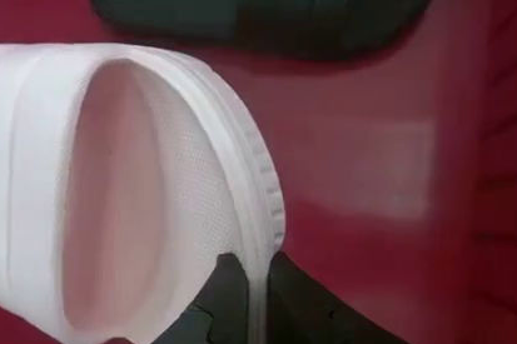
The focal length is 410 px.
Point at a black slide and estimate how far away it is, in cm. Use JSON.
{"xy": [316, 14], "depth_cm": 24.5}
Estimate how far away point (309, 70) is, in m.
0.28
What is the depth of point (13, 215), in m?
0.11
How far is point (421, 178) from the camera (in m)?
0.26
